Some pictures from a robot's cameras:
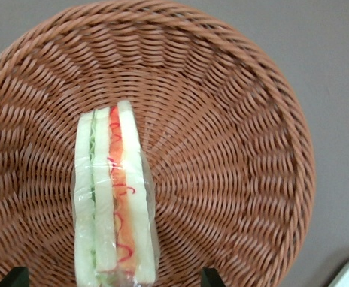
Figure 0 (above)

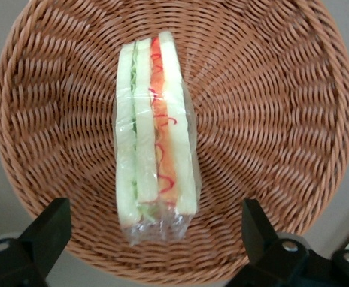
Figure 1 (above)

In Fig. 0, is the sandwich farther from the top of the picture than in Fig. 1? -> yes
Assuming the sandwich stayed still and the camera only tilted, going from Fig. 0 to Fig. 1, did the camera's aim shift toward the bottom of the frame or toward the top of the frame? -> toward the bottom of the frame
